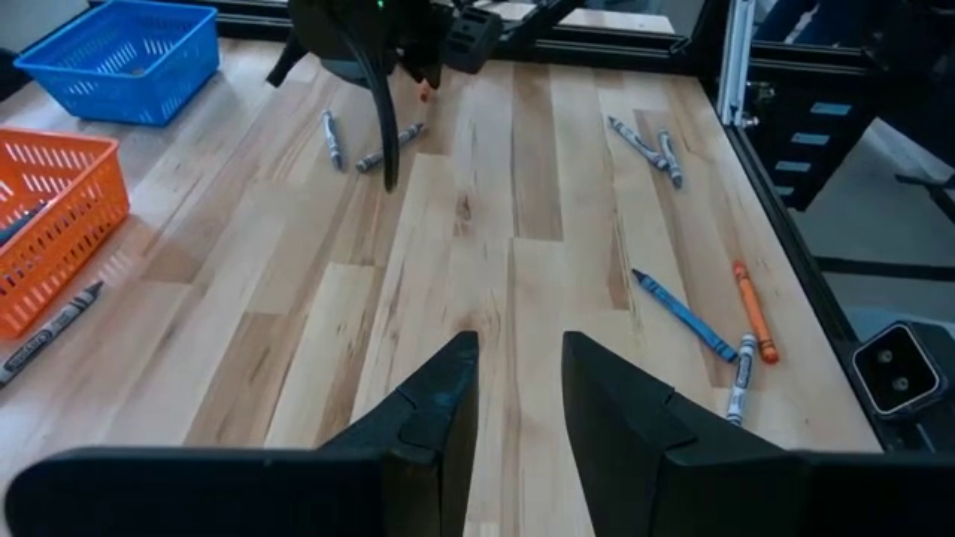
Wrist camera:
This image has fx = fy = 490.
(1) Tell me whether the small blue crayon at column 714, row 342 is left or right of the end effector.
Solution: right
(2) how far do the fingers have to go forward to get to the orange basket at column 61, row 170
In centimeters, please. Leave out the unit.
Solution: 26.8
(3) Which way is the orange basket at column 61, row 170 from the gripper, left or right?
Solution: left
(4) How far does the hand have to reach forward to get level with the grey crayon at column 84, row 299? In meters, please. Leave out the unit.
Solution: 0.194
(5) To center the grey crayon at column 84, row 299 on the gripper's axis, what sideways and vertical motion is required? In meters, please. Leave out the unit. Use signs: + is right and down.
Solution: [-0.273, 0.069]
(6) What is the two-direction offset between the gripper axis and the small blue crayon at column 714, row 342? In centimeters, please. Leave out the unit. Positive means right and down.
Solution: [14.6, 9.9]
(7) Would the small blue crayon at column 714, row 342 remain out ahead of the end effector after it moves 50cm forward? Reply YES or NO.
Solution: NO
